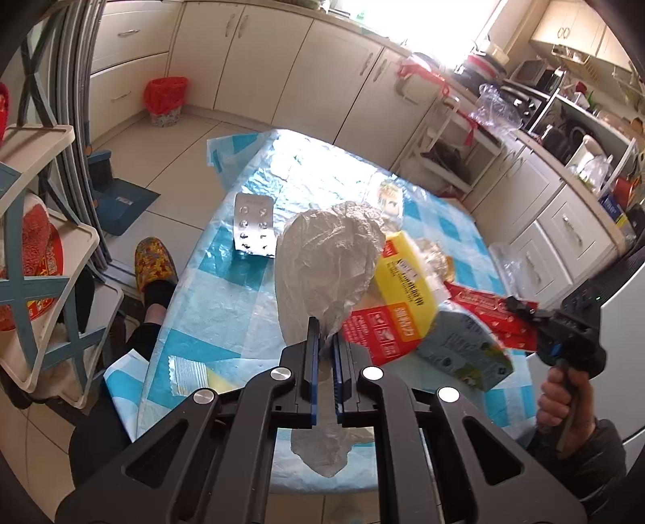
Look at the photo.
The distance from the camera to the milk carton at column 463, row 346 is 20.7 cm.
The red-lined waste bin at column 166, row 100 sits 87.7 cm from the camera.
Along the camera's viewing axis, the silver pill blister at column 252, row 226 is 24.6 cm out.
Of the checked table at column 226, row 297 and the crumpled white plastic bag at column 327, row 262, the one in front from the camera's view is the crumpled white plastic bag.
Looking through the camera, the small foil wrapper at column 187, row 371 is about 12.8 cm away.
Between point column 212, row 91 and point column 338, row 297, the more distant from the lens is point column 212, row 91.
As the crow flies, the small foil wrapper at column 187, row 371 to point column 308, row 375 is 10.0 cm.
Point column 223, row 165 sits 44.5 cm from the camera.
